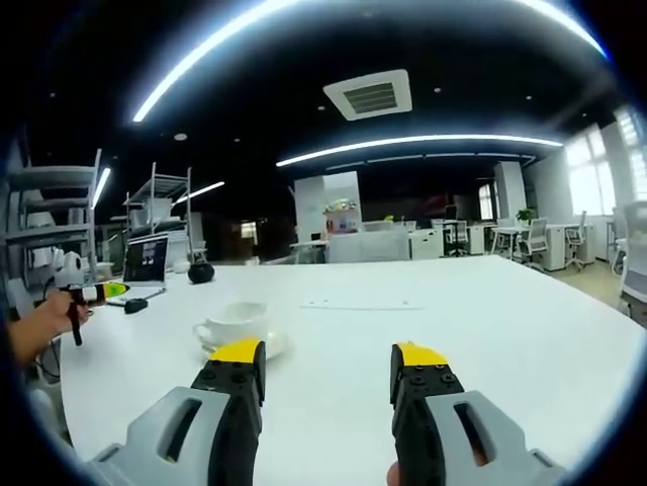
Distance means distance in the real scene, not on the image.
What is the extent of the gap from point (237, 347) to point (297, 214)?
5.83 meters

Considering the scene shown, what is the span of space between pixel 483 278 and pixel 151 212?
2922 mm

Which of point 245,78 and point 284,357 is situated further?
point 245,78

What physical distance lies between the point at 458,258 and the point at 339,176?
3.74 meters

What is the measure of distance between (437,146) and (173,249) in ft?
16.79

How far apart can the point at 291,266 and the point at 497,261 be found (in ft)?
3.35

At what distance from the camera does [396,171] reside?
486.9 centimetres

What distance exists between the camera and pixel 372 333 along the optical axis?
0.34 meters

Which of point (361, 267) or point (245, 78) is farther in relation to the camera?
point (245, 78)

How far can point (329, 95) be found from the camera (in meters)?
2.00

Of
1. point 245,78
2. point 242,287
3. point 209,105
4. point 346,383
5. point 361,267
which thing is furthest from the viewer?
point 209,105

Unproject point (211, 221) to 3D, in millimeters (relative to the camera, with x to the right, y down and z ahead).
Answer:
(-3129, -628, 5164)

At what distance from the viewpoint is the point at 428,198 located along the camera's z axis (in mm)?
4746

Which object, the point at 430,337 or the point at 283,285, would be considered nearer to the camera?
the point at 430,337

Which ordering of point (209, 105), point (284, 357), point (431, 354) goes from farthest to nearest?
point (209, 105)
point (284, 357)
point (431, 354)

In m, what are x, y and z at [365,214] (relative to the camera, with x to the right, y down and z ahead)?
(0.925, -0.735, 5.101)

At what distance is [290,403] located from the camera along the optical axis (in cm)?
18.5

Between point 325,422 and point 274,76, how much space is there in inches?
102.32

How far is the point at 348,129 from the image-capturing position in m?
3.12

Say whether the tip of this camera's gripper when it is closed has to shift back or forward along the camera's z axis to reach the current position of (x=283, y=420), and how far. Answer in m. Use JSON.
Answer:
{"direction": "forward", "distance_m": 0.029}

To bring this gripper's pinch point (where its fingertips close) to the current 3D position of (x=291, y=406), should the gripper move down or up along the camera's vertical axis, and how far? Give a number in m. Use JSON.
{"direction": "down", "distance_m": 0.120}

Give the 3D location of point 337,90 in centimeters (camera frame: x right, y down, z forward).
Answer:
(10.8, -169.5, 191.1)

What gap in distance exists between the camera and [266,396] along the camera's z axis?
196 millimetres

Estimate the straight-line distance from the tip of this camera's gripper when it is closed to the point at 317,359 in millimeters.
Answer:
187

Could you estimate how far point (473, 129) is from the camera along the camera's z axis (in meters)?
2.69

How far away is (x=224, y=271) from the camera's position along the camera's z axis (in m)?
1.15

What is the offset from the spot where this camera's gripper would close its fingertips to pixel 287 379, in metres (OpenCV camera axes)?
(-0.062, 0.117, 0.104)
